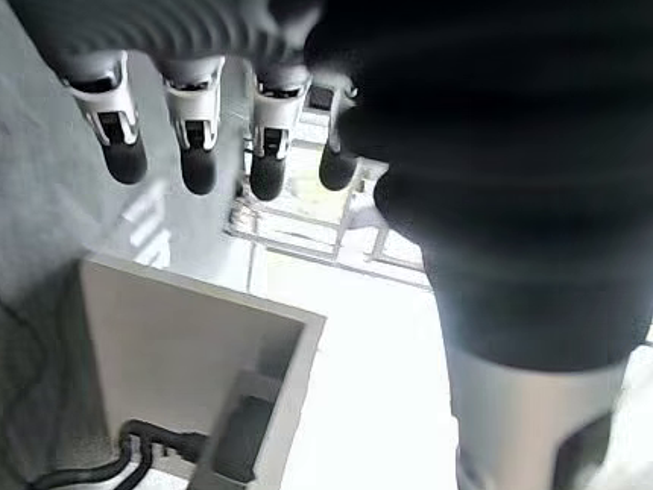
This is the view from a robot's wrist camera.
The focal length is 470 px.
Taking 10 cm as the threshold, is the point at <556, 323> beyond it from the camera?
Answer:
No
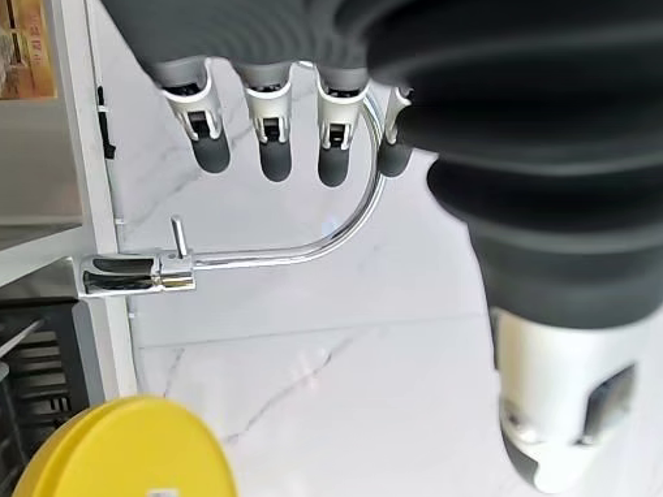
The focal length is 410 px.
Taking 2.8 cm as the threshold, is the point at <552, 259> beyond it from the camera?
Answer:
Yes
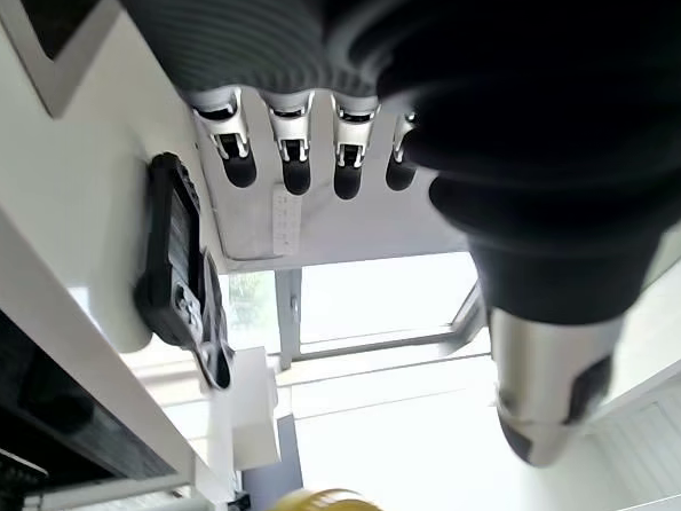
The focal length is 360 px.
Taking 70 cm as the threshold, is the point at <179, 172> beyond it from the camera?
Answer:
No
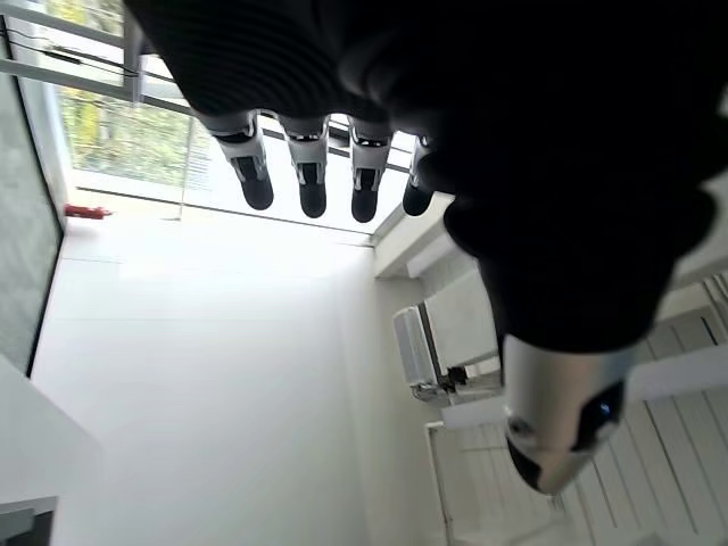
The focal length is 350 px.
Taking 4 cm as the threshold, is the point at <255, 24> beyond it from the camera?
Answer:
Yes
